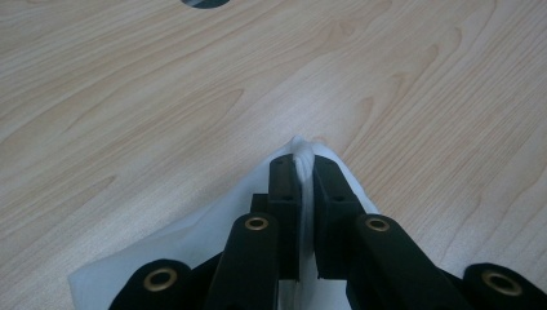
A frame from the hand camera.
quick q: the spot at pixel column 26, row 249 farther from cam than the spot at pixel column 458, row 32? Yes or no?
No
quick q: the spot at pixel column 448, row 235 farther from cam than the white cloth near column 194, row 238? Yes or no?
Yes
quick q: the spot at pixel column 259, row 221 farther from cam than the spot at pixel column 159, row 137? Yes or no?
No
quick q: the spot at pixel column 72, row 61 farther from cam than the spot at pixel column 69, row 230? Yes or no?
Yes
Kindly provide the distance between the white cloth near column 194, row 238 and the spot at pixel column 26, row 249. Report lengths in centimetres. Digits only.
9.5
How far from the spot at pixel column 72, row 61 is the spot at pixel column 448, row 235 (centimetres)? Digits only.
27.3
